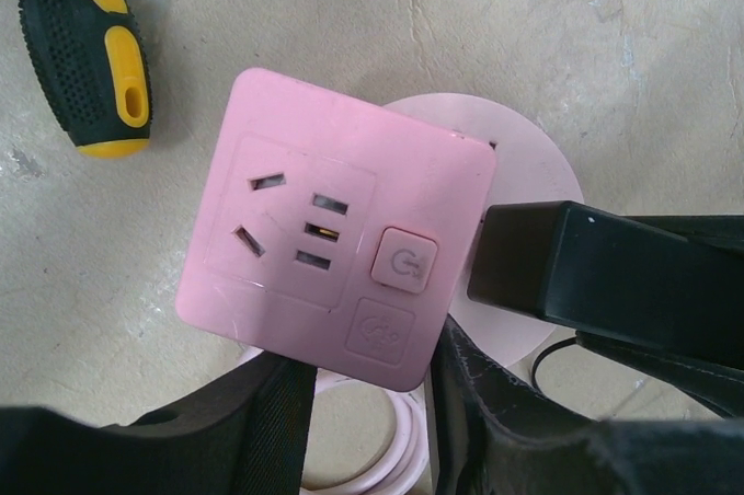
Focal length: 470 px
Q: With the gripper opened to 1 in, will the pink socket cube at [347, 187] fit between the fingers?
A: No.
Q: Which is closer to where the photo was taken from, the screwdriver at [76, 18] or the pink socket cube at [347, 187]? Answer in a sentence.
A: Between the screwdriver at [76, 18] and the pink socket cube at [347, 187], the one closer to the camera is the pink socket cube.
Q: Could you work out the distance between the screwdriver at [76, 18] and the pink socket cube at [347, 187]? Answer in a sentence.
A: In the real scene, the screwdriver at [76, 18] and the pink socket cube at [347, 187] are separated by 0.099 m, point to point.
